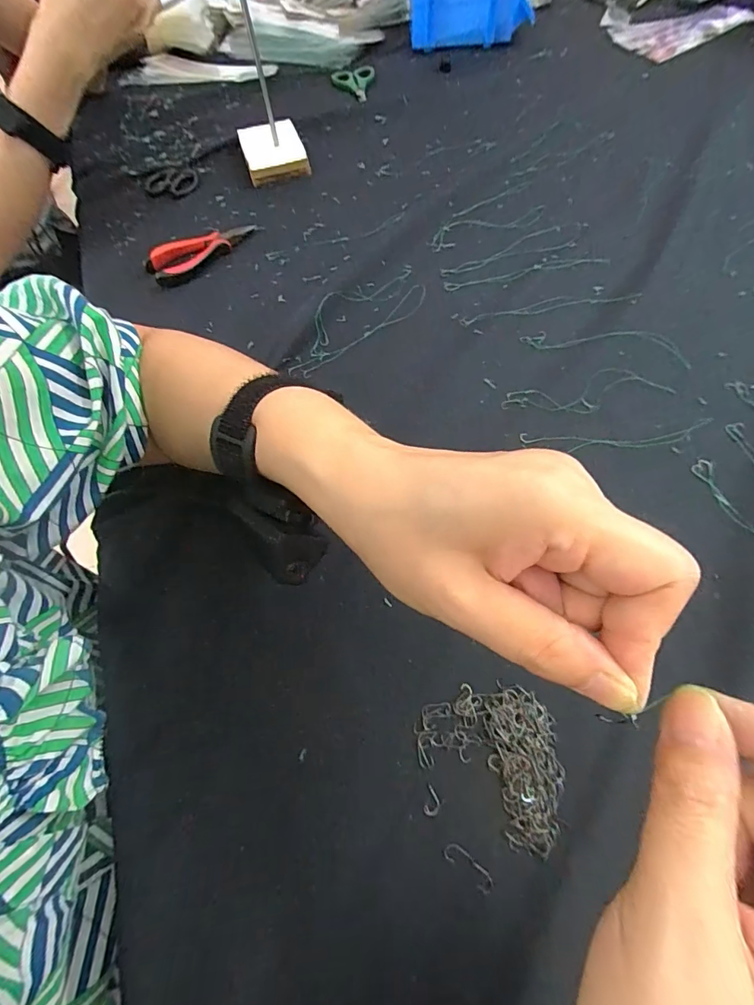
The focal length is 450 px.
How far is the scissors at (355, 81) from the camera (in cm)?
62.1
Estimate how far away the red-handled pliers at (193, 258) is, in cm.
45.6
